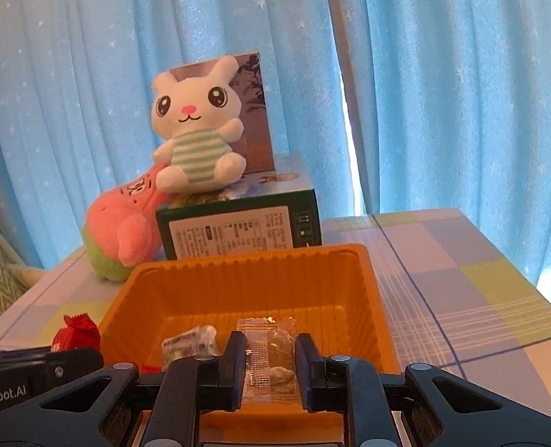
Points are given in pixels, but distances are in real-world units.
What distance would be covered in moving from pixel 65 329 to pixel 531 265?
84.4 cm

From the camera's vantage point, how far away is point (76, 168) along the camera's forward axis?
0.99 m

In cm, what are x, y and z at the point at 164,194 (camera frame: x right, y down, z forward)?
(-17.8, -4.9, 57.8)

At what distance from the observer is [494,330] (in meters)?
0.33

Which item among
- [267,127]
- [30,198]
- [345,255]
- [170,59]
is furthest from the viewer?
[30,198]

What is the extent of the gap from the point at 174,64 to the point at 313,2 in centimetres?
36.4

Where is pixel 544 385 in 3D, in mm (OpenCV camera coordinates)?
(251, 143, 249)

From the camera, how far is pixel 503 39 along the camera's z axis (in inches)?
21.71

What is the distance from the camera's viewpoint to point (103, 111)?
2.730 feet

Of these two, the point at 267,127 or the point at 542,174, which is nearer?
the point at 267,127

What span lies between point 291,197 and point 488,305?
27.3cm

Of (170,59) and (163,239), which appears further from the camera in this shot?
(170,59)

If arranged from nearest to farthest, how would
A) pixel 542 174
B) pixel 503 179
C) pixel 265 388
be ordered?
pixel 265 388 → pixel 542 174 → pixel 503 179

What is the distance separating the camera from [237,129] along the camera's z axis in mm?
471

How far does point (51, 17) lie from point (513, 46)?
3.813 ft

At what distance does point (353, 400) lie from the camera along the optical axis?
0.232ft

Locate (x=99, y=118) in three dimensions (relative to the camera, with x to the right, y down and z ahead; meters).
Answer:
(-0.449, -0.278, 0.850)

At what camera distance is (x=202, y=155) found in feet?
1.50

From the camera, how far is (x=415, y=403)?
0.07 meters

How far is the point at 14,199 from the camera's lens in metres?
1.19

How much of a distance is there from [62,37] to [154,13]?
0.32m

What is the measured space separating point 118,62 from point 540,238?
1.04 metres
